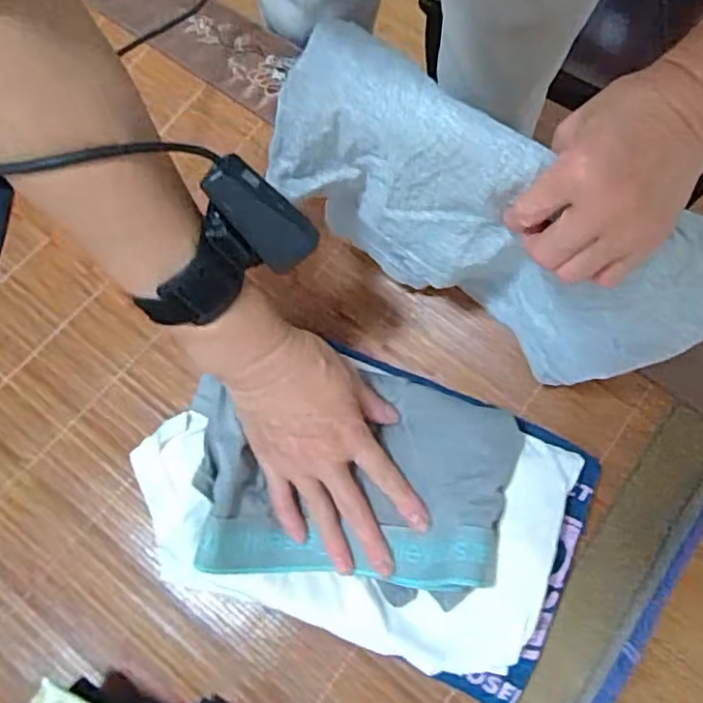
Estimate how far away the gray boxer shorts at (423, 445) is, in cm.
45.7
